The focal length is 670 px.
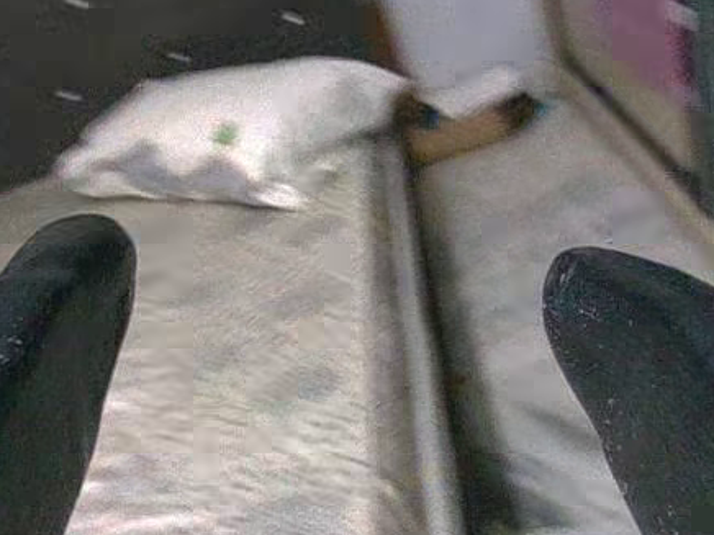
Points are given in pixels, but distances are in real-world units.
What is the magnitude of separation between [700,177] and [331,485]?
843 millimetres

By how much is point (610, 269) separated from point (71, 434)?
7.2 centimetres

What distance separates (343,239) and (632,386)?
0.823 metres

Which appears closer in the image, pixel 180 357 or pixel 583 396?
pixel 583 396

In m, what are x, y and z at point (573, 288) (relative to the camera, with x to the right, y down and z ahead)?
(0.031, 0.003, 0.100)

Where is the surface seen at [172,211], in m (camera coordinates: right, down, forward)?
(-0.323, -0.098, 1.143)

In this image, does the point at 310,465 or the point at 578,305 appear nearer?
the point at 578,305

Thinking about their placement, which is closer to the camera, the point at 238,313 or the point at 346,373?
the point at 346,373

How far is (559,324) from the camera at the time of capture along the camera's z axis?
10.6 centimetres

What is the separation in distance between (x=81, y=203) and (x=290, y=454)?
94.4cm

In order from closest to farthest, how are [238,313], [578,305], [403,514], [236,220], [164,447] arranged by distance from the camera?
[578,305]
[403,514]
[164,447]
[238,313]
[236,220]

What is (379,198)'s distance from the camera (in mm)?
1016

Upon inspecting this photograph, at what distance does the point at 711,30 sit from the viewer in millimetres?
971

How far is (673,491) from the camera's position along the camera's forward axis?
0.080m

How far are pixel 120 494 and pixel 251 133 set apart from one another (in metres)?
0.590

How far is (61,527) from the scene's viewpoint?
0.079 meters

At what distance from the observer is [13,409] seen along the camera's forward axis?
6.3 centimetres

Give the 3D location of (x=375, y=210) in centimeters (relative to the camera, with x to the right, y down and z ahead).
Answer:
(2.6, -8.5, 97.1)

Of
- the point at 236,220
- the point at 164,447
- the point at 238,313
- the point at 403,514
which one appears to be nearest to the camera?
the point at 403,514

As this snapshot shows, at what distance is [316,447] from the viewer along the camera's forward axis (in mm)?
626

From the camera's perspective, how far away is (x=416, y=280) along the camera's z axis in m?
0.946

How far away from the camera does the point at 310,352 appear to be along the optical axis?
2.437 ft

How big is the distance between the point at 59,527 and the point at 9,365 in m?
0.026
